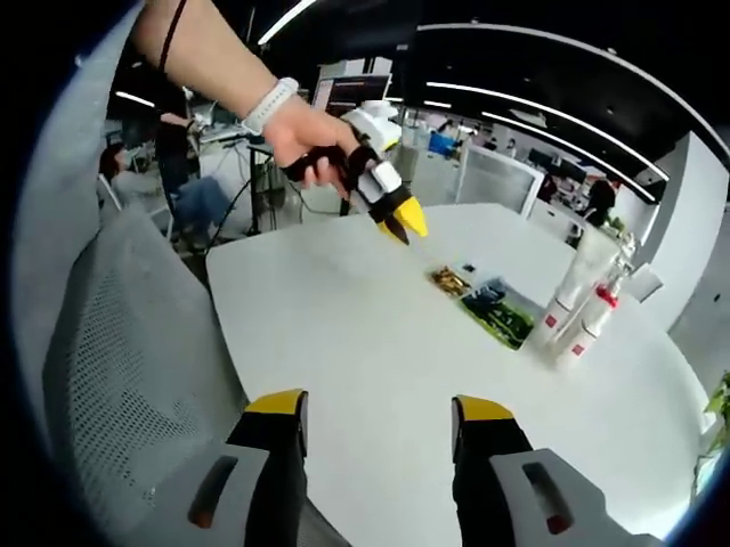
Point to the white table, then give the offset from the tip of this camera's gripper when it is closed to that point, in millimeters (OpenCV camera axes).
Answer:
(365, 342), offset (-27, 8, 133)

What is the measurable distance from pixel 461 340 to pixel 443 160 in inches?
102.84

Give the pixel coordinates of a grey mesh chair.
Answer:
[108,342]

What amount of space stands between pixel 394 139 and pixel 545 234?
878 mm

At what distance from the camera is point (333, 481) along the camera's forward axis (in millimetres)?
139

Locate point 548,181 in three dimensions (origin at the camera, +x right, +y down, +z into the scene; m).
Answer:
(1.774, -1.098, 1.930)

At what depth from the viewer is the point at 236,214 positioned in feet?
4.618

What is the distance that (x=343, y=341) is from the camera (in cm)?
25.6

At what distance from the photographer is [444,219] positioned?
626 mm

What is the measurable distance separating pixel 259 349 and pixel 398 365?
148mm

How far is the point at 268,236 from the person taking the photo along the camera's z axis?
0.401 m

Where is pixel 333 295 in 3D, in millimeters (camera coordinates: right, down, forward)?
(-61, 14, 311)

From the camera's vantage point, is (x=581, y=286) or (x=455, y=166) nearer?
(x=581, y=286)

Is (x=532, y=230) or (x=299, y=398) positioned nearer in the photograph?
(x=299, y=398)

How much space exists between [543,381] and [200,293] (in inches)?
18.12

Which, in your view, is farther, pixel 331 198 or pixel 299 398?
pixel 331 198

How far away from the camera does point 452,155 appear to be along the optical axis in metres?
2.474

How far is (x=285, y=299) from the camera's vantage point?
289 mm

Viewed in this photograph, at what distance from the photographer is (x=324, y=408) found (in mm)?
191
